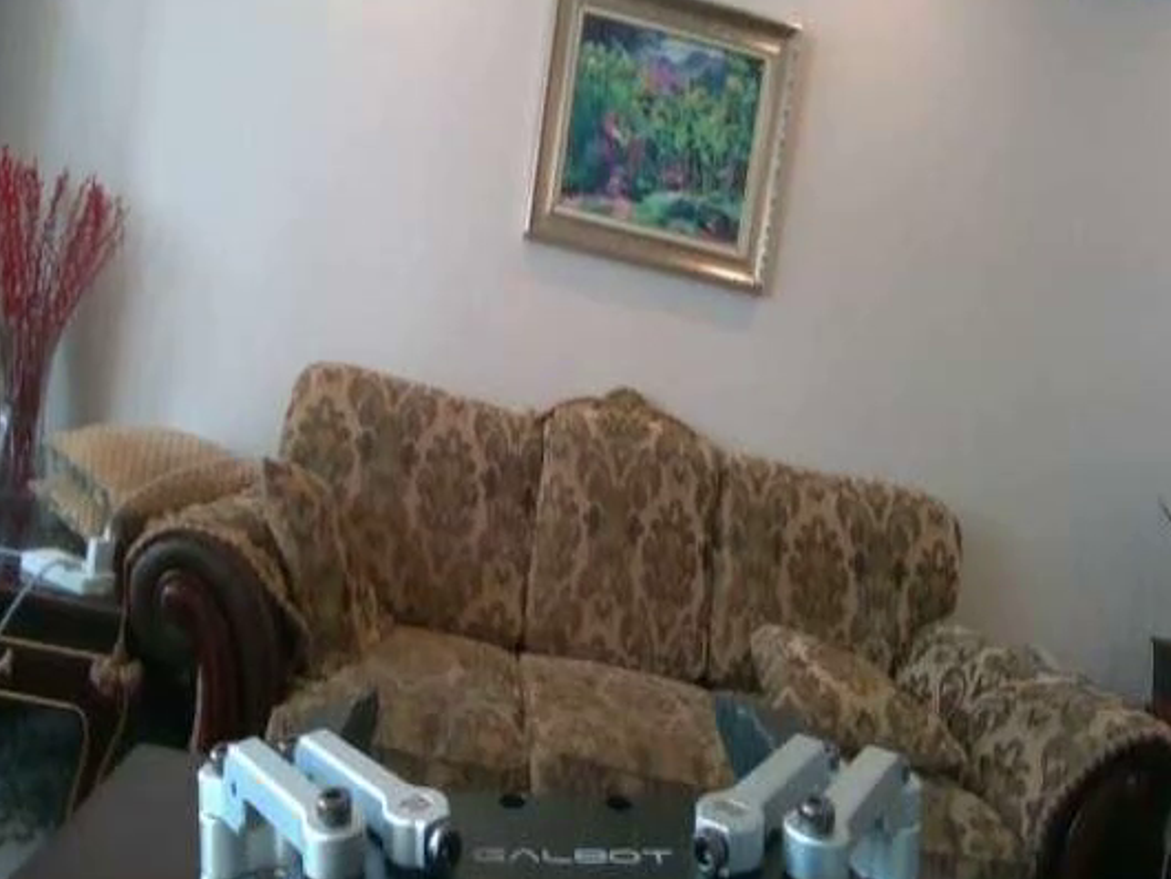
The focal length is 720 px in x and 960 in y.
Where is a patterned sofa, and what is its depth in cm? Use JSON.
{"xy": [613, 575], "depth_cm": 201.6}
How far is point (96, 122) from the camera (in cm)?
222.9
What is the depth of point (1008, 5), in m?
2.303
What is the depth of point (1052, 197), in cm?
234.5
